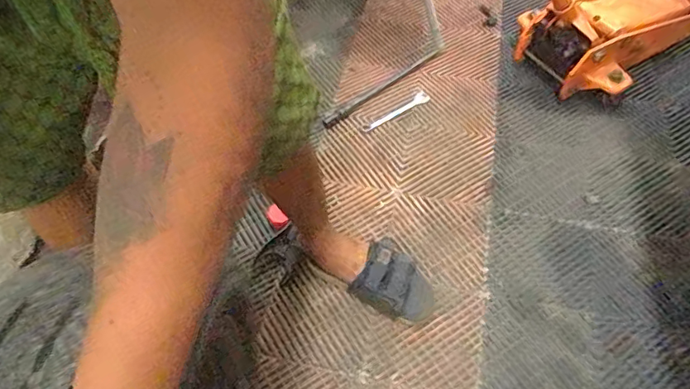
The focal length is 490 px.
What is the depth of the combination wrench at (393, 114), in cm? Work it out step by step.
Edges: (363, 128), (428, 95)
Real size across the line of sight ≈ 18.4 cm
Size in the image = √((428 - 363)² + (128 - 95)²) = 73 px
Distance from the camera = focal length × real size / size in the image = 490 × 18.4 / 73 = 123.5 cm
